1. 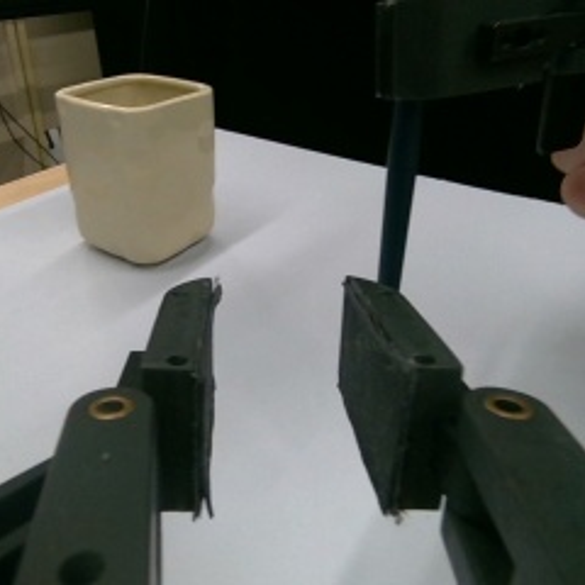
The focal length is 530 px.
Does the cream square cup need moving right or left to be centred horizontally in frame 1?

Right.

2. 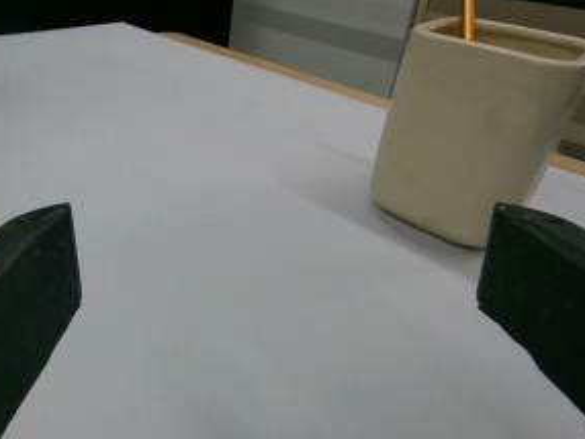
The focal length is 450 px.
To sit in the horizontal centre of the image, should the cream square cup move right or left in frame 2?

Left.

